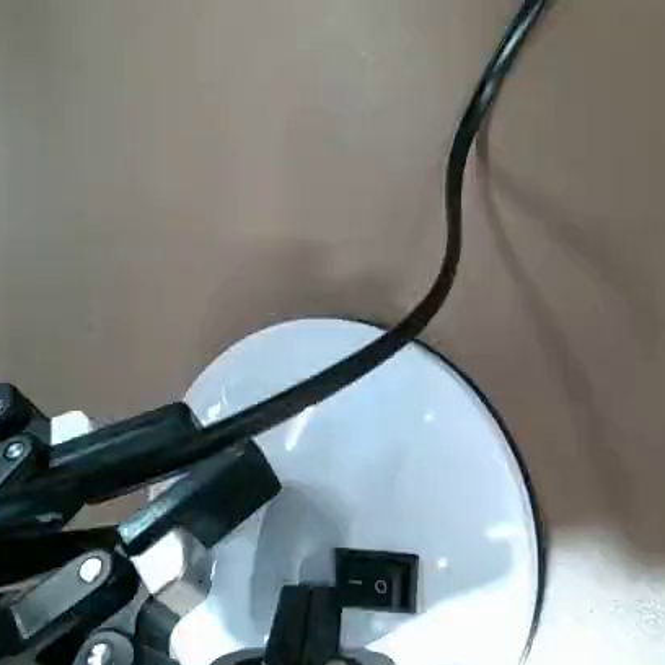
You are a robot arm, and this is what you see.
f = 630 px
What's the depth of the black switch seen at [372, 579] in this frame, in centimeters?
About 18.3 centimeters from the camera.
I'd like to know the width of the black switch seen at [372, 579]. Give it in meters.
My estimate is 0.016 meters.
